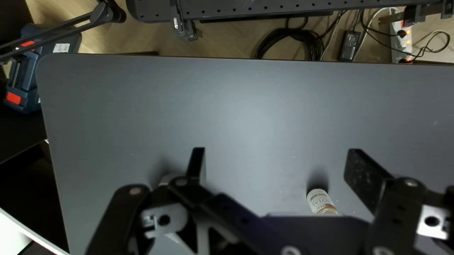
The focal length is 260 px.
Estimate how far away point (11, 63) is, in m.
1.073
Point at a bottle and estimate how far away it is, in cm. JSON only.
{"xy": [319, 201], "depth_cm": 57.3}
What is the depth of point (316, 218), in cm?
9.6
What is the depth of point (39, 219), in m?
1.089
